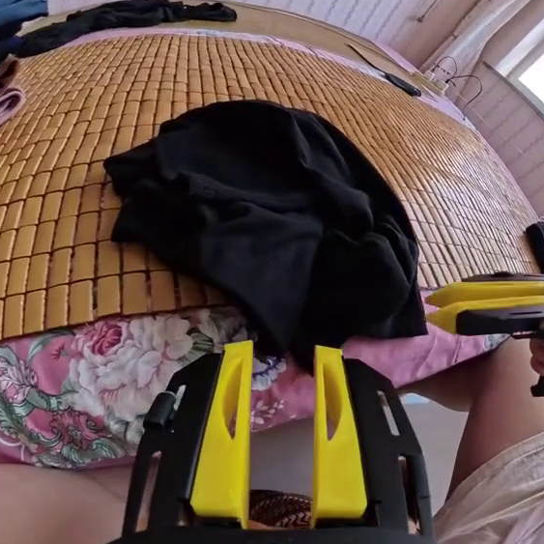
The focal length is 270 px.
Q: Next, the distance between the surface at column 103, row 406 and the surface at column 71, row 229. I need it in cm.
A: 18.2cm
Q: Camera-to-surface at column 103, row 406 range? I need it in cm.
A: 18.5cm
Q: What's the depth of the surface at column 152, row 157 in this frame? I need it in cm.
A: 26.6cm
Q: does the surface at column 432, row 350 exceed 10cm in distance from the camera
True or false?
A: true
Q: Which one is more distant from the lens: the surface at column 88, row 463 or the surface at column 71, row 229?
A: the surface at column 71, row 229
